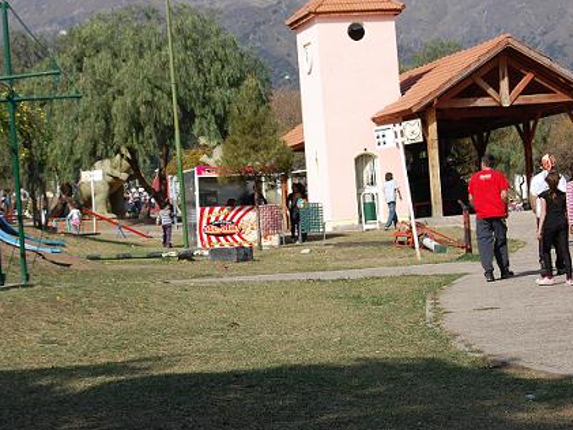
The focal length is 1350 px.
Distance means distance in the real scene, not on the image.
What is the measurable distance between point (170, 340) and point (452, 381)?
450 cm

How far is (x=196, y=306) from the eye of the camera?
58.0 feet

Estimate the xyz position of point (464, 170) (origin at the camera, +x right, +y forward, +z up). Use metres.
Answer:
(7.73, 58.84, 1.92)

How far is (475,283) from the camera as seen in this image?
64.0 ft

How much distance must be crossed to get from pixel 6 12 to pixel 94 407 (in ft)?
43.0

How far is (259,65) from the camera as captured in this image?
6584cm

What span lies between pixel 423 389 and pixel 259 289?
10874 millimetres

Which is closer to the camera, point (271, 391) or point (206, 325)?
point (271, 391)

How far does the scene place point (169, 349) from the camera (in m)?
13.3

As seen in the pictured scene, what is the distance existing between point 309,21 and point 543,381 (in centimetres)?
3539

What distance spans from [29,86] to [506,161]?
27989mm

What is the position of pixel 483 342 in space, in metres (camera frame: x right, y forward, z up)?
(1.82, 12.54, -1.18)

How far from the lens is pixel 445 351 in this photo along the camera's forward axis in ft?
39.7

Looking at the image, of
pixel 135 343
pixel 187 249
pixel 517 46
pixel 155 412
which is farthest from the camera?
pixel 517 46

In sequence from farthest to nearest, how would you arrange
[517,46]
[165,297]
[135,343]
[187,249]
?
[517,46] → [187,249] → [165,297] → [135,343]

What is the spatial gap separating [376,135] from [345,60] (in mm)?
17856

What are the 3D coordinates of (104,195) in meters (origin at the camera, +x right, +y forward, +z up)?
(-9.55, 70.77, 1.03)

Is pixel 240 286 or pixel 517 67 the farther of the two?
pixel 517 67

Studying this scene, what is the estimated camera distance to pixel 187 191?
39467 millimetres

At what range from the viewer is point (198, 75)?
186ft

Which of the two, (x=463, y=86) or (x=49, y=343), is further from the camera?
(x=463, y=86)

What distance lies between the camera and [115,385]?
10.7 m

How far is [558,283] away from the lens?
1808 cm
